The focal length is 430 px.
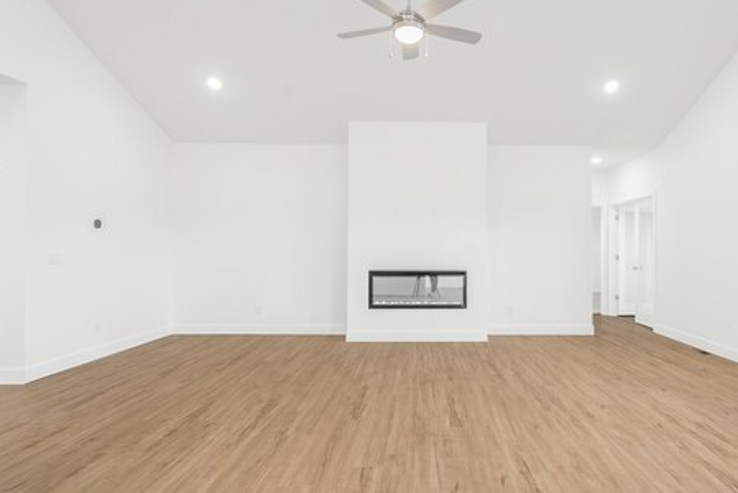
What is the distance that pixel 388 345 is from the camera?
18.3ft

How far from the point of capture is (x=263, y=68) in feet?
17.4

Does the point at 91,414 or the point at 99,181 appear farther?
the point at 99,181

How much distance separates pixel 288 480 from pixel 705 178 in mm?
5559

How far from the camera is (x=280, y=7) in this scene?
14.9 ft

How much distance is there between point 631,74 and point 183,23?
5.04 metres

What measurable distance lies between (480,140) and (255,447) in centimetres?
466

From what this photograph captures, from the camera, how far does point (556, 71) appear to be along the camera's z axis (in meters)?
4.86

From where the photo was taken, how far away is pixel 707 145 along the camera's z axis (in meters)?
4.72

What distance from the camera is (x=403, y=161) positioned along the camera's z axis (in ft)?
19.4

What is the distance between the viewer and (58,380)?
4.43 m

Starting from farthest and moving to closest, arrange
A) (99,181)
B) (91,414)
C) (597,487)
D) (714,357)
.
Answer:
(99,181) > (714,357) > (91,414) > (597,487)

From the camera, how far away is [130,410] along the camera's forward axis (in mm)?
3525

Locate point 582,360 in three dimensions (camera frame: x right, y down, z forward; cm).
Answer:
(243, 129, 451)

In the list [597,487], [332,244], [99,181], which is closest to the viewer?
[597,487]

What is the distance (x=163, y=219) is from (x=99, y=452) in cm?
443

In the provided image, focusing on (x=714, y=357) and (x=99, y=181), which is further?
(x=99, y=181)

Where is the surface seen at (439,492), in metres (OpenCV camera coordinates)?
(0.37, 1.23, 2.08)

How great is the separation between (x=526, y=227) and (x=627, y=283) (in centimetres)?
277

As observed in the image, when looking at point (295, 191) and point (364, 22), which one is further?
point (295, 191)

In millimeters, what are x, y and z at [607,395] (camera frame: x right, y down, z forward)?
(2039, 1268, 3365)

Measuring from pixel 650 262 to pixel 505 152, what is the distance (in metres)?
3.60

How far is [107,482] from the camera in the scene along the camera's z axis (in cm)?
242
